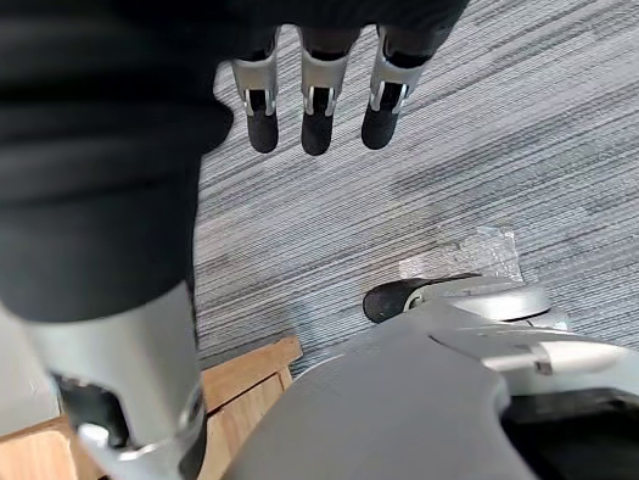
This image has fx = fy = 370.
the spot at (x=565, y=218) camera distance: 22.1 in
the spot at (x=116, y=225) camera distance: 2.0 in
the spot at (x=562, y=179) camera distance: 22.3 in
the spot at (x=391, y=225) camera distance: 24.0 in
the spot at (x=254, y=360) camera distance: 18.1 in
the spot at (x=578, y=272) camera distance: 21.8 in
